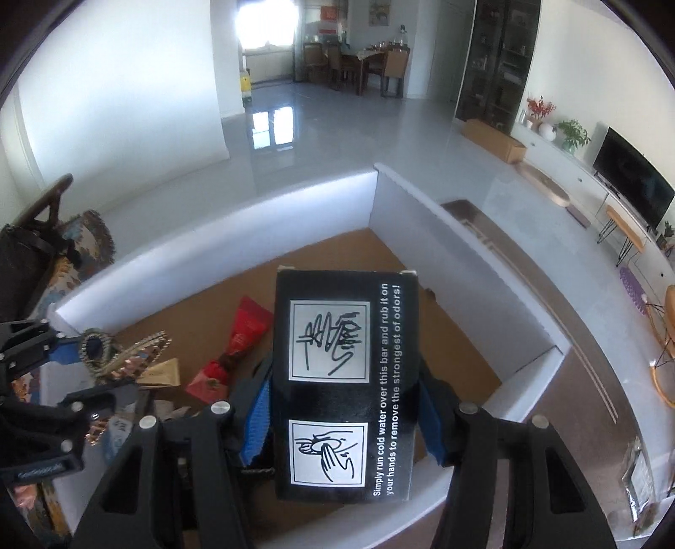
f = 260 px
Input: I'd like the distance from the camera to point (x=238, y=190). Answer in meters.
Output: 1.554 m
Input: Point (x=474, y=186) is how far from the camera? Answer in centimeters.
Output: 163.7 cm
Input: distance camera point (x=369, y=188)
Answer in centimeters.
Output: 34.1 cm
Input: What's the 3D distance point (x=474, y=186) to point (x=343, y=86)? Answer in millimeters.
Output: 3284 mm
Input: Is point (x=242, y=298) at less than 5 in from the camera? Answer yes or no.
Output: No
